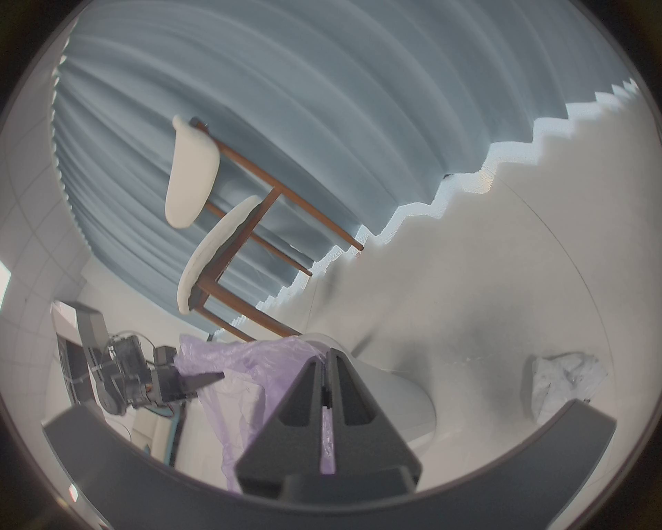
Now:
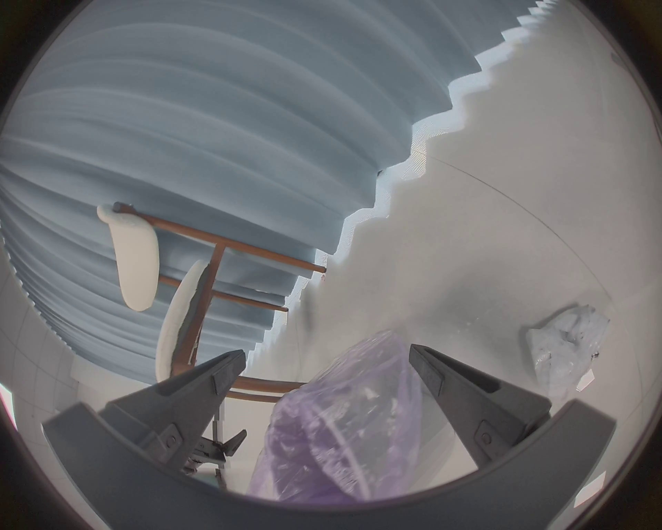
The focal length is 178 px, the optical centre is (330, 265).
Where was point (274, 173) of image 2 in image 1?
[350, 141]
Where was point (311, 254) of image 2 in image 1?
[355, 229]
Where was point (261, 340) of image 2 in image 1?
[275, 294]
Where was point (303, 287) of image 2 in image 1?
[335, 258]
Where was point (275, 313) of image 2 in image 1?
[299, 273]
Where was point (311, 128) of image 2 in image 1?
[398, 113]
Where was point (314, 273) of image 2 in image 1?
[351, 248]
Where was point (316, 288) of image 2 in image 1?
[347, 263]
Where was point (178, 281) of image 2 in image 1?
[223, 211]
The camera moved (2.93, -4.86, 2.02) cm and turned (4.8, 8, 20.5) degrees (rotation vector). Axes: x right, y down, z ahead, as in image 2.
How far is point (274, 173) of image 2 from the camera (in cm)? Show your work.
In image 1: (350, 141)
Lens distortion: too large to triangulate
Depth ≈ 45.9 cm
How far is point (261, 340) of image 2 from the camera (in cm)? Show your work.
In image 1: (275, 294)
Lens distortion: small
Corrected for the turn = (275, 294) rotated by (-4.8, -8, -20.5) degrees = (263, 335)
Parallax in y = 335 - 340 = -5 px, too small to triangulate
Depth ≈ 98.6 cm
